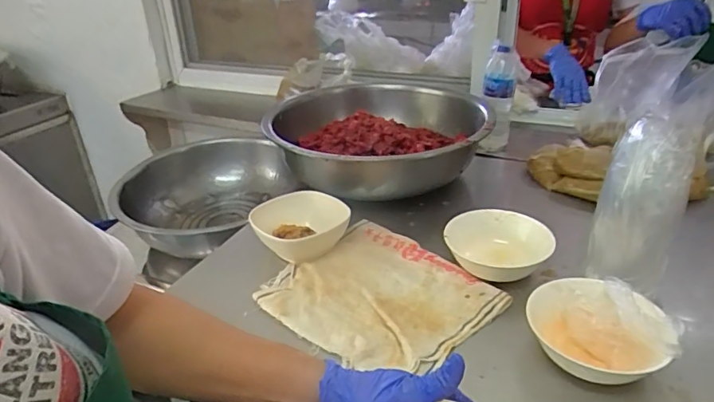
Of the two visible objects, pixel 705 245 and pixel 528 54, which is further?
pixel 528 54

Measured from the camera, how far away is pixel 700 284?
624mm

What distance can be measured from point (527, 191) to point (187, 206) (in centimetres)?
74.7

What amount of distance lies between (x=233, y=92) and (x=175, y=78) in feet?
0.731

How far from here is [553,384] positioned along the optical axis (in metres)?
0.511

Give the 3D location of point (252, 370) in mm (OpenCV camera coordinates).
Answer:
(-83, 135, 399)

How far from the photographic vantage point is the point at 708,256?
26.73 inches

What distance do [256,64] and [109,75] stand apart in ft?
1.637

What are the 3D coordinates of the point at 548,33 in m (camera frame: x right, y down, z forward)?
(0.507, -0.444, 1.327)

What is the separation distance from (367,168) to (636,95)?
1.996ft

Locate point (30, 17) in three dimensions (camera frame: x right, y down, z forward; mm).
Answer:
(-1039, -585, 1596)

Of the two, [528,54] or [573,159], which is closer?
[573,159]

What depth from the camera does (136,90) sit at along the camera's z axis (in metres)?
1.576

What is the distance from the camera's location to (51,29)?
1.603 meters

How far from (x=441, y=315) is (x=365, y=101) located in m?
0.570

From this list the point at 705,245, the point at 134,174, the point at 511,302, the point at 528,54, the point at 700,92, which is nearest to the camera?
the point at 511,302

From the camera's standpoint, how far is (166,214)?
1.151m

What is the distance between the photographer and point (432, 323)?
23.46 inches

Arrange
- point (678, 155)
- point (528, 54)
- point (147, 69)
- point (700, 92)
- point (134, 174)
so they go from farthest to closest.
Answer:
point (147, 69) → point (528, 54) → point (134, 174) → point (700, 92) → point (678, 155)

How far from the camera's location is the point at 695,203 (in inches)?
31.18

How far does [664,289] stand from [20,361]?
63.8 cm

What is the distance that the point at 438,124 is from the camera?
3.408 feet

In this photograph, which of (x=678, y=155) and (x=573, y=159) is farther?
(x=573, y=159)
